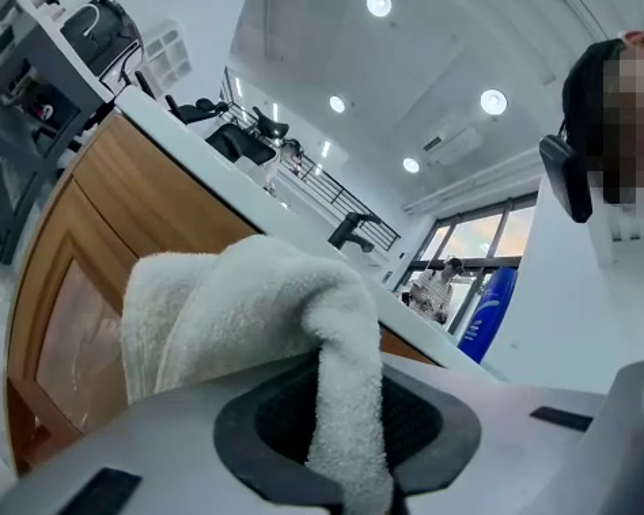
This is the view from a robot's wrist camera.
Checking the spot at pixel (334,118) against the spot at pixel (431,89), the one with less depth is the spot at pixel (431,89).
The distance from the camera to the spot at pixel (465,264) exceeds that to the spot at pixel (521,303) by 6ft.
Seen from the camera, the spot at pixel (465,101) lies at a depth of 12ft.
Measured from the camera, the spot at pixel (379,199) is 25ft away.
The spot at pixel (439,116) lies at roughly 15ft from the camera.
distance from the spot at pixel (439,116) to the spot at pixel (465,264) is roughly 14ft
